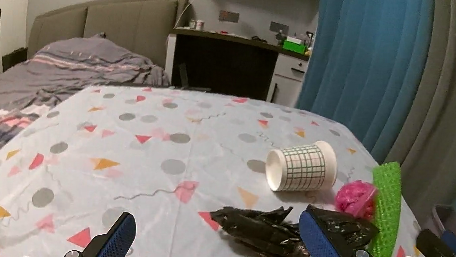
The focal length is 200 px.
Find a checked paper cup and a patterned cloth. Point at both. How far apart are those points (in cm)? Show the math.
Checked paper cup: at (302, 169), depth: about 22.1 cm
Patterned cloth: at (160, 179), depth: about 23.3 cm
Offset across the image: about 16.6 cm
Depth offset = 23.3 - 22.1 = 1.2 cm
Straight-line distance = sqrt(offset across the image^2 + depth offset^2) = sqrt(16.6^2 + 1.2^2) = 16.6 cm
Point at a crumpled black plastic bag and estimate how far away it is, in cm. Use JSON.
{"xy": [263, 235], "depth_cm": 15.9}
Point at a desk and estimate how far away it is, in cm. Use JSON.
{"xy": [229, 55], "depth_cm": 132.2}
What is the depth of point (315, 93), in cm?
107.9
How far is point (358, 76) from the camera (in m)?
0.65
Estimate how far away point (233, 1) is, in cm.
137.7
